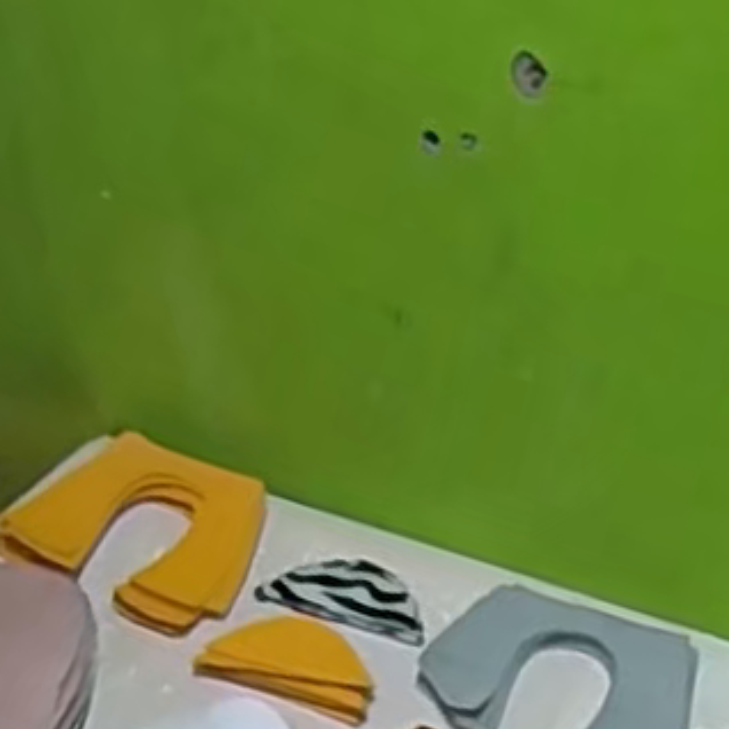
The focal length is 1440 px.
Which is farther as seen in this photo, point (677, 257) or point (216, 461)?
point (216, 461)

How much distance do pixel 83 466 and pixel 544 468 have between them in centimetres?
33.1

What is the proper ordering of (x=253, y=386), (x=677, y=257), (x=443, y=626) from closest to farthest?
(x=677, y=257), (x=443, y=626), (x=253, y=386)

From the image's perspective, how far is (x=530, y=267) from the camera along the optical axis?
809 millimetres

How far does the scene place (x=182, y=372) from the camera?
100.7cm

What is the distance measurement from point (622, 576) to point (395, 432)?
171 millimetres

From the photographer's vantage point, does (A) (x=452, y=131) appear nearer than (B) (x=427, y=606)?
Yes

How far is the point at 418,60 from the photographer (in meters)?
0.770

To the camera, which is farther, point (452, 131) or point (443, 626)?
point (443, 626)

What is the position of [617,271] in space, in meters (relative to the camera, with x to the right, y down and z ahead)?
(0.138, -0.050, 0.779)

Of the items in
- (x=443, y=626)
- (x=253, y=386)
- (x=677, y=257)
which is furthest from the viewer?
(x=253, y=386)

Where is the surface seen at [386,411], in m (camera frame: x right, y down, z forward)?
(0.014, 0.030, 0.920)

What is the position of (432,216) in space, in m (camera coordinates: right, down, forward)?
(0.039, -0.084, 0.820)

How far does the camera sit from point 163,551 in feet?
3.127

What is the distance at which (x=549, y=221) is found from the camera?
0.787 metres

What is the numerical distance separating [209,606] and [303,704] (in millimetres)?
108

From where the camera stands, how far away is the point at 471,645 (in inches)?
33.76

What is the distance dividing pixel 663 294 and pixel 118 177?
364mm

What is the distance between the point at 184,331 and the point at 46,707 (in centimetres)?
27.5

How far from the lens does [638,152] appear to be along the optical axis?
29.00 inches

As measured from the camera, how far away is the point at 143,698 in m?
0.844

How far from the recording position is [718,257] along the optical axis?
2.445ft

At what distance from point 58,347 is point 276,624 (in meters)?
0.302
